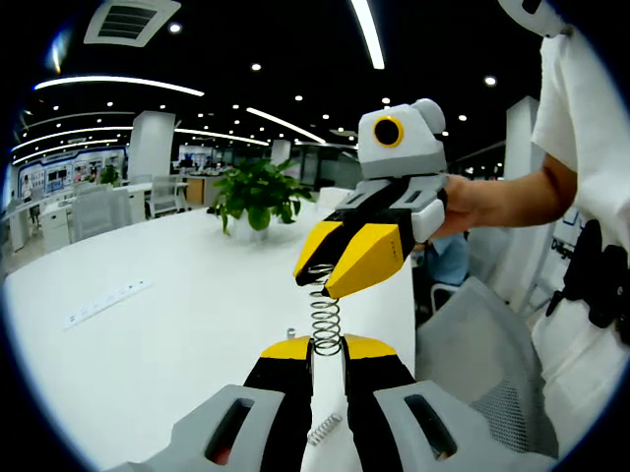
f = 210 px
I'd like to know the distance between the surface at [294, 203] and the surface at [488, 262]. 1.215m
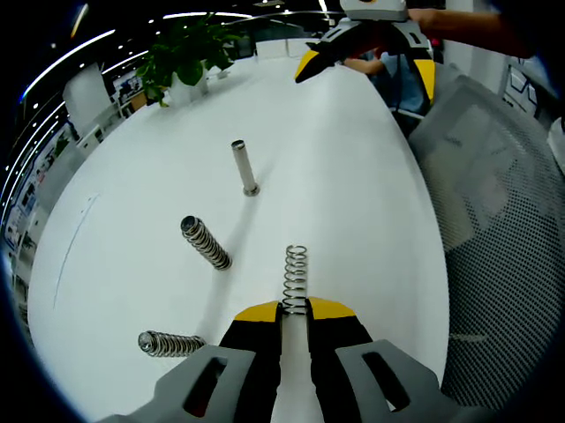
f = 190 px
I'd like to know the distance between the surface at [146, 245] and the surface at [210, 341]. 0.126m
